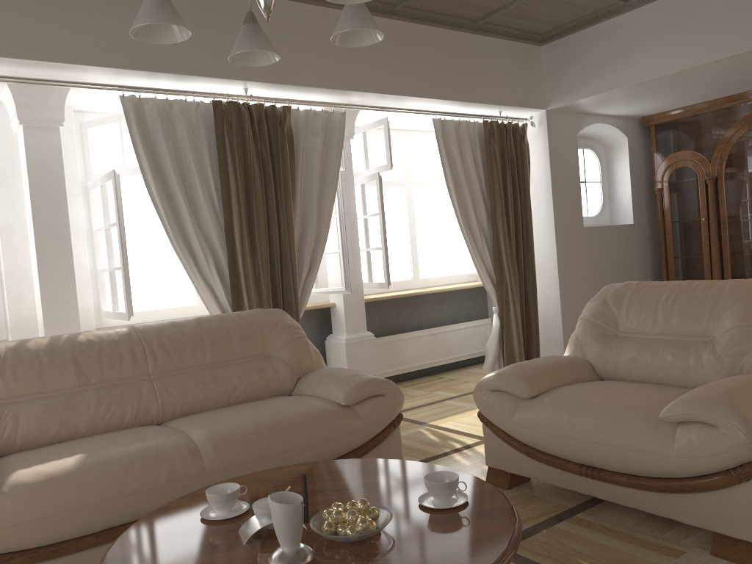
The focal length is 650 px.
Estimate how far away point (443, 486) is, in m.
1.899
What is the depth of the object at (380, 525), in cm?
177.9
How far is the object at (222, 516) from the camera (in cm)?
200.2
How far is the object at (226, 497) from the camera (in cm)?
200.5
